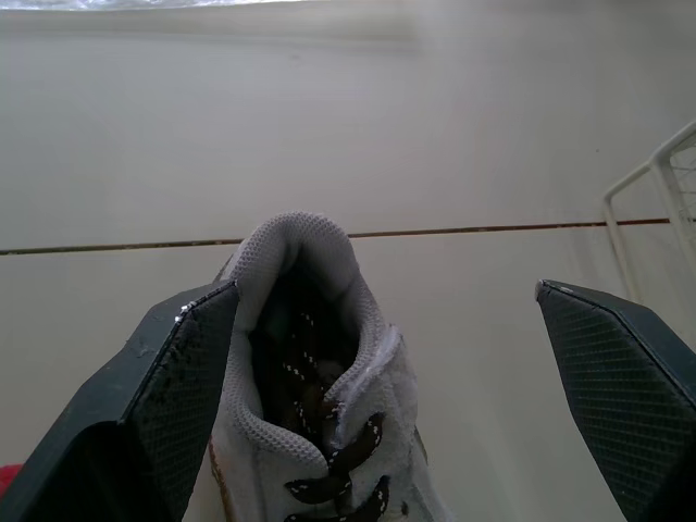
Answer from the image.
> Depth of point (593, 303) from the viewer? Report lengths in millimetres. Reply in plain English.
About 80 millimetres from the camera.
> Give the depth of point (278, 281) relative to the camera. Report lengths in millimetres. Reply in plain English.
131 millimetres.
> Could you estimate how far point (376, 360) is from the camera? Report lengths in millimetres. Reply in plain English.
107 millimetres from the camera.
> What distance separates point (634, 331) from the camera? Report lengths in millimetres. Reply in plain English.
Estimated at 68 millimetres.
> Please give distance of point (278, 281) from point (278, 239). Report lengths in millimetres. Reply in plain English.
It comes to 17 millimetres.
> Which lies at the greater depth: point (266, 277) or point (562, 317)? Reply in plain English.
Point (266, 277) is further.
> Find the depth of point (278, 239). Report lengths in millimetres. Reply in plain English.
It's 119 millimetres away.
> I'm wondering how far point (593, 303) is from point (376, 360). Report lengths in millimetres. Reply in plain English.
Best guess: 50 millimetres.
